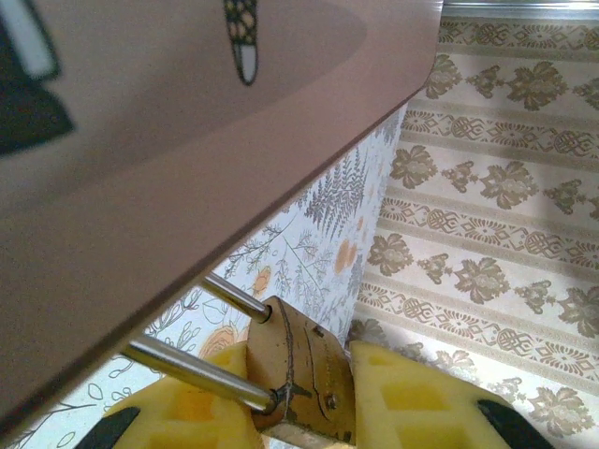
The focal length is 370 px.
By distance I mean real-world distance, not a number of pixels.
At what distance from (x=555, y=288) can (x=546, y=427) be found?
0.615 feet

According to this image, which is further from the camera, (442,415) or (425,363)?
(425,363)

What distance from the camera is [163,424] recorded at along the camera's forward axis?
61 millimetres

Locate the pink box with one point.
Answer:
(168, 140)

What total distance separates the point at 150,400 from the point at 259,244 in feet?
0.531

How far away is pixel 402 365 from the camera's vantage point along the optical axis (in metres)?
0.077

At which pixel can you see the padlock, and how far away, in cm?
(302, 369), 7.8 cm

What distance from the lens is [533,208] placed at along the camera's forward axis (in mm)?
501

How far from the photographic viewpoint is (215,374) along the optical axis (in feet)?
0.208

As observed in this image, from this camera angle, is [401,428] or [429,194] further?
[429,194]

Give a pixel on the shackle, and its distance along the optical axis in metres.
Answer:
(202, 369), 0.061 metres

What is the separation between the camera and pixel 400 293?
56.6 cm

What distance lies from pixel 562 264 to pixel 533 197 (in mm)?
97

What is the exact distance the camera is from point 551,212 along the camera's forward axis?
19.39 inches

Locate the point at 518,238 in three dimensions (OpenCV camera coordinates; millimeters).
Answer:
(303, 18, 507)

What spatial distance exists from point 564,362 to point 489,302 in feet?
0.378

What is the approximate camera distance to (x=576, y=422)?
18.62 inches

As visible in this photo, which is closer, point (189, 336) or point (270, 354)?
point (270, 354)

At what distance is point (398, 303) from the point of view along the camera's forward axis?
56.7 cm

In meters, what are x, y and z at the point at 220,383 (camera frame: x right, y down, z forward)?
(-0.015, 0.028, 0.064)
